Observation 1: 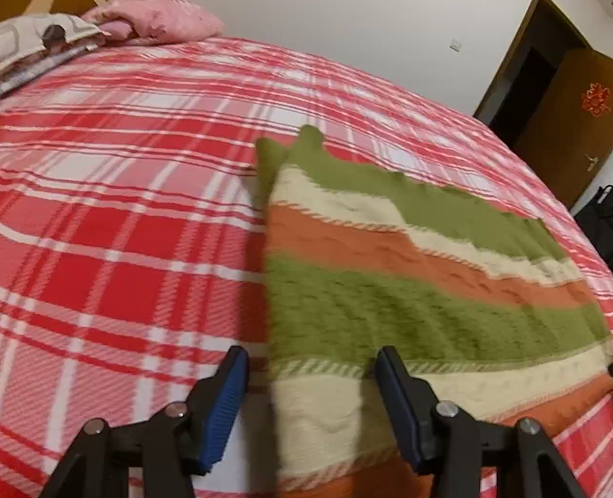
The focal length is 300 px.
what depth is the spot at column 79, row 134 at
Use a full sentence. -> In this image, the depth of the spot at column 79, row 134 is roughly 8.4 in.
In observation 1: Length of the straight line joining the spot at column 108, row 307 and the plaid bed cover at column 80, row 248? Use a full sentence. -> In the real scene, the spot at column 108, row 307 and the plaid bed cover at column 80, row 248 are separated by 1.9 in, point to point.
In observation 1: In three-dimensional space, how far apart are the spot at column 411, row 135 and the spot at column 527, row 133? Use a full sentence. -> Measured point to point, the spot at column 411, row 135 and the spot at column 527, row 133 are 111.5 in apart.
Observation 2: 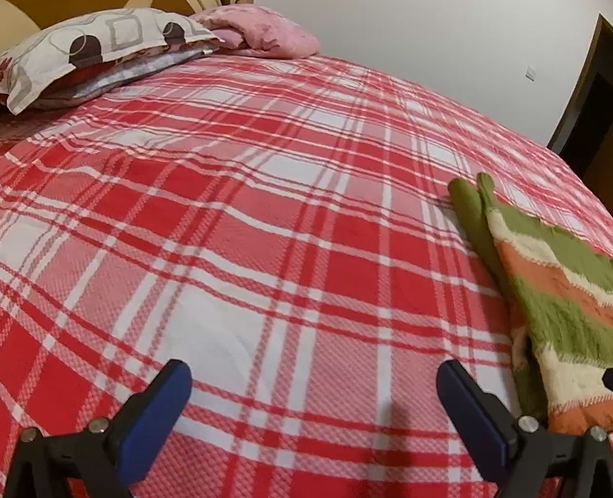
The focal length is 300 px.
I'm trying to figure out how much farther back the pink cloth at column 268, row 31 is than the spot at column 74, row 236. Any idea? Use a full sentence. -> Relative to the spot at column 74, row 236, the pink cloth at column 268, row 31 is further back by 23.2 in.
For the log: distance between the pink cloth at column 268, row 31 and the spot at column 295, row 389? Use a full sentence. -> The straight-line distance between the pink cloth at column 268, row 31 and the spot at column 295, row 389 is 38.5 in.
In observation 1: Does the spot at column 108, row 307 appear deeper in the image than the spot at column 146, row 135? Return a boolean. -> False
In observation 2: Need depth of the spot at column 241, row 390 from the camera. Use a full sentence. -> The estimated depth of the spot at column 241, row 390 from the camera is 4.3 in.
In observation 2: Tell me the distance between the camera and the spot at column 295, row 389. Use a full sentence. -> The distance between the lens and the spot at column 295, row 389 is 4.5 in.
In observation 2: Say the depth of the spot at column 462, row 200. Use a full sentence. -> The spot at column 462, row 200 has a depth from the camera of 9.5 in.
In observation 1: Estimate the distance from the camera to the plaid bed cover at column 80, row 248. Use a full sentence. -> From where the picture was taken, the plaid bed cover at column 80, row 248 is about 5.2 in away.
